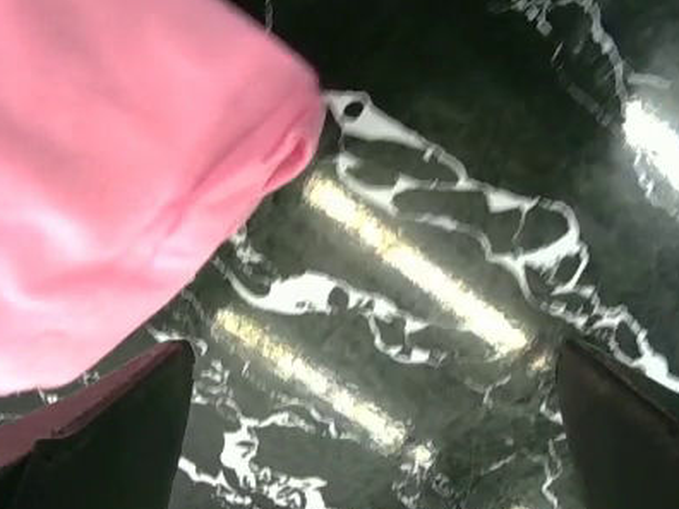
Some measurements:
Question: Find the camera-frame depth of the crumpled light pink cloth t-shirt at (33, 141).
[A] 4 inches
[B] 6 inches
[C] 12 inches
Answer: B

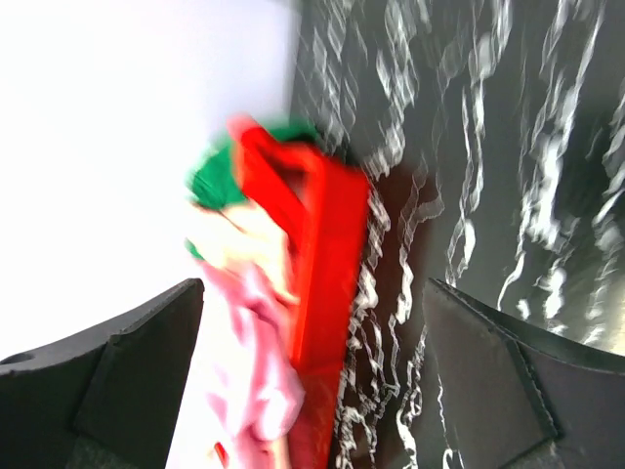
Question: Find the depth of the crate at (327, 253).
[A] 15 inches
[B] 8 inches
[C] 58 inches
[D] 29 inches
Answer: A

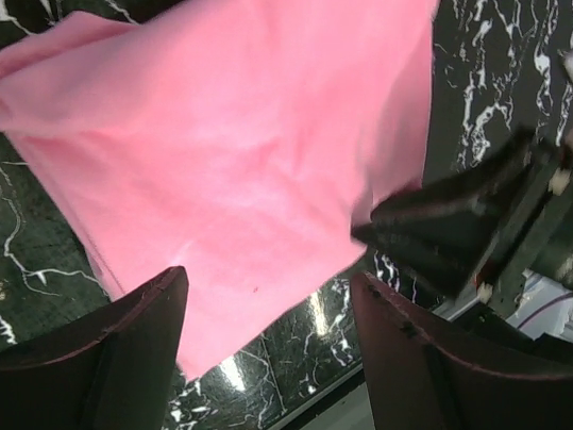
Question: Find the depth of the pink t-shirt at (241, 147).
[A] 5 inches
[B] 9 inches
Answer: B

